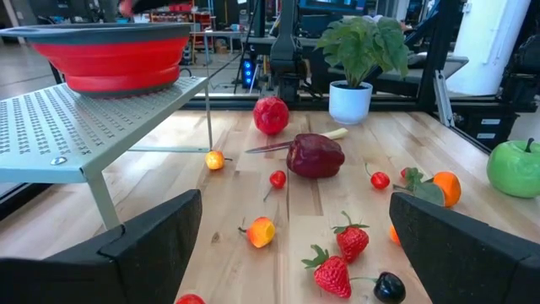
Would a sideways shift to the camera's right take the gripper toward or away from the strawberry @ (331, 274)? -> toward
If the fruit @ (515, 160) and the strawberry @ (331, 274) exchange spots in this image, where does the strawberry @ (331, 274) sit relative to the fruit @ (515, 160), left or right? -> right
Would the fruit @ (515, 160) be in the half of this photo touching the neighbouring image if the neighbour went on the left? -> no
